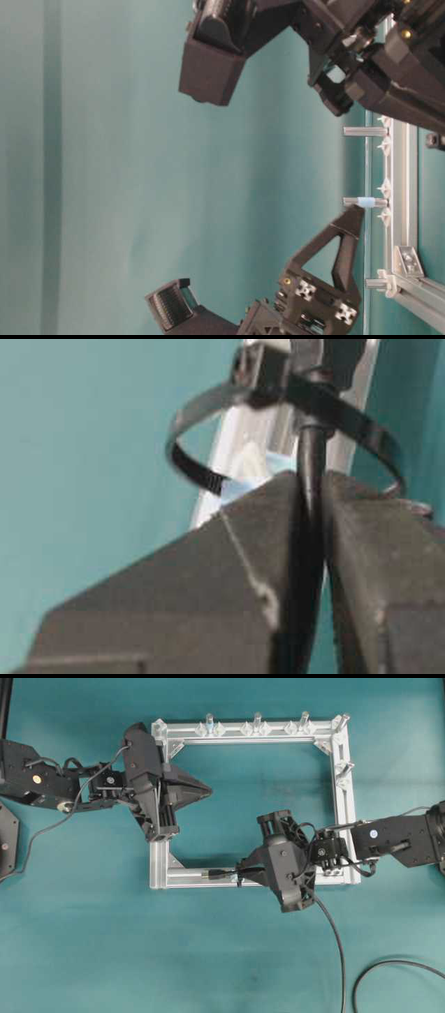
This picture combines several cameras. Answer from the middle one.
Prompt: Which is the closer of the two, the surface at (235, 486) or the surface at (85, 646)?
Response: The surface at (85, 646)

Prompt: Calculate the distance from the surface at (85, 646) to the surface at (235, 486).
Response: 4.5 inches

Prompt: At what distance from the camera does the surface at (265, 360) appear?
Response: 5.2 inches

